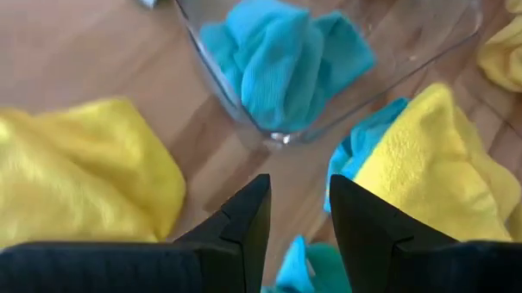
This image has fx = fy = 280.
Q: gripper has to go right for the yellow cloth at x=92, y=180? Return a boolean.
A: False
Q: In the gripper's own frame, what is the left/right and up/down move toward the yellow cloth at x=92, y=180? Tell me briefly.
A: Move 0.161m left and 0.052m down.
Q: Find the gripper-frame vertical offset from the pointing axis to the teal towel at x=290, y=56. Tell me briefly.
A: Move 0.041m up.
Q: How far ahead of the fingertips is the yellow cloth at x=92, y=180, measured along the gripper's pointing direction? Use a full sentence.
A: The gripper's remaining advance to be level with the yellow cloth at x=92, y=180 is 0.103m.
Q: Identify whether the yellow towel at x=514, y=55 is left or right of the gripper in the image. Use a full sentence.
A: To center on the yellow towel at x=514, y=55, the arm must translate right.
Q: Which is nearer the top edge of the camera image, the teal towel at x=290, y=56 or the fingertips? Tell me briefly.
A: The teal towel at x=290, y=56 is nearer the top of the camera image than the fingertips.
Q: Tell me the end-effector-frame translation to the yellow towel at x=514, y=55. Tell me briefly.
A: Move 0.308m right, 0.036m up and 0.294m forward.
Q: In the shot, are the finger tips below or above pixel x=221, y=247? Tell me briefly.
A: In the shot, the finger tips are above pixel x=221, y=247.
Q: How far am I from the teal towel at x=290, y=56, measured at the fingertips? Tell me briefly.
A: The teal towel at x=290, y=56 sits 0.169m from the gripper's fingertips.
